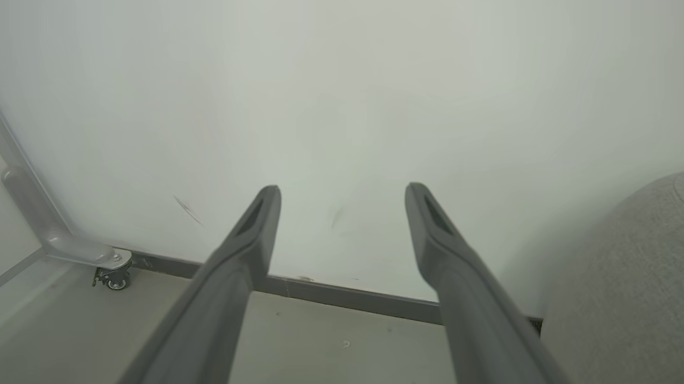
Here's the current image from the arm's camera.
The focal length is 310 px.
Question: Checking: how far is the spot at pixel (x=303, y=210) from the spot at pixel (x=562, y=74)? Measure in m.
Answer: 0.318 m.

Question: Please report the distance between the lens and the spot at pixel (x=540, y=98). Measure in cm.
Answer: 28.8 cm.

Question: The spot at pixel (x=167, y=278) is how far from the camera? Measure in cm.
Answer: 59.8 cm.

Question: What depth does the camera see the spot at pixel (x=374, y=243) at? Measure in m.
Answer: 0.437 m.

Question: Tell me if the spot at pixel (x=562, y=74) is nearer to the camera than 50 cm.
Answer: Yes.

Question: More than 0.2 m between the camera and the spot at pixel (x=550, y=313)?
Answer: Yes.

